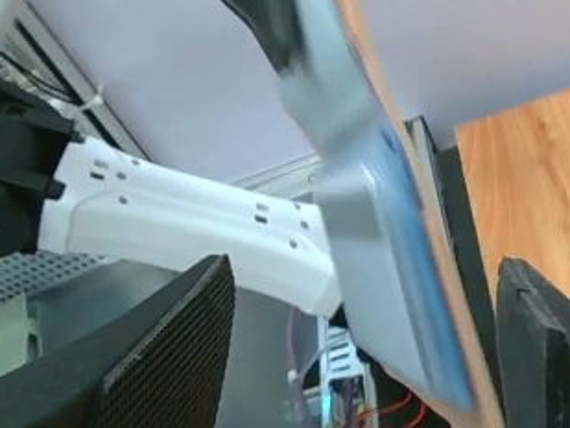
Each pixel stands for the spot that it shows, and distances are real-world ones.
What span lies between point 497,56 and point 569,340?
735 millimetres

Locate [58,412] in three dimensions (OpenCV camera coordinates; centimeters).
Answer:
(-2.2, 1.9, 8.3)

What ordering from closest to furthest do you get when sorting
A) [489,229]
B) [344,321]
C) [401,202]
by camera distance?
[401,202] → [344,321] → [489,229]

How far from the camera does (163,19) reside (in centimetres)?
76.6

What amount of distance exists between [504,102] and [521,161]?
11.7cm

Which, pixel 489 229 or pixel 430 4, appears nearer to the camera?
pixel 489 229

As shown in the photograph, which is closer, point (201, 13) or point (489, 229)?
point (489, 229)

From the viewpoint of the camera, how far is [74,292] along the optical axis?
900 millimetres

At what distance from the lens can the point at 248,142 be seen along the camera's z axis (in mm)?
866

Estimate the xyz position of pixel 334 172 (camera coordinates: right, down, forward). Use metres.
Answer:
(0.014, -0.011, 0.211)

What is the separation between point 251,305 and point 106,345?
0.665 m

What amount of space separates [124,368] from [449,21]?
2.362ft

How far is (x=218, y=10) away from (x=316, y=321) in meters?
0.305

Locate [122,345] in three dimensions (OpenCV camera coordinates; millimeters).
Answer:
(-20, 16, 103)

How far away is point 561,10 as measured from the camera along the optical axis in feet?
2.448

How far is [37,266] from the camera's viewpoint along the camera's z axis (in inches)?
35.97

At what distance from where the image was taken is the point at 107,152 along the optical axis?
1.701 ft

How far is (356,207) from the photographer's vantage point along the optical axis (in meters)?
0.199

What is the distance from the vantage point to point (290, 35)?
21.9 centimetres

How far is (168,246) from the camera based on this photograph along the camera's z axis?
0.507 meters

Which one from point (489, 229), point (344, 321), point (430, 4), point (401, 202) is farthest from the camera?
point (430, 4)

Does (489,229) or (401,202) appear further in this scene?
(489,229)

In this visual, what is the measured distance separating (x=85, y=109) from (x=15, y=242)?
35.1cm
